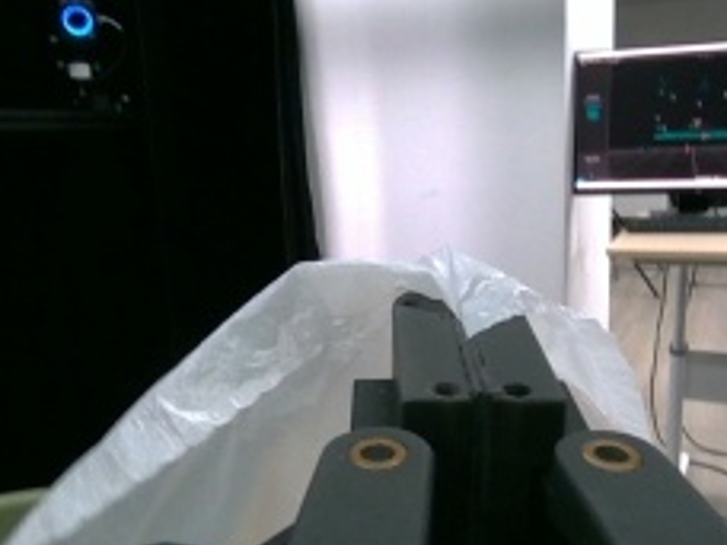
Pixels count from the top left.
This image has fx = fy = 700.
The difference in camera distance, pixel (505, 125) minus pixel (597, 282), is -41 cm.
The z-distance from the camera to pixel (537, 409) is 8 cm.
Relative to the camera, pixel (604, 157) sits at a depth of 177 cm.
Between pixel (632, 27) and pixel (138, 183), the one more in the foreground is pixel (138, 183).
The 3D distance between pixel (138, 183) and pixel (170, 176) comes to 7 cm.
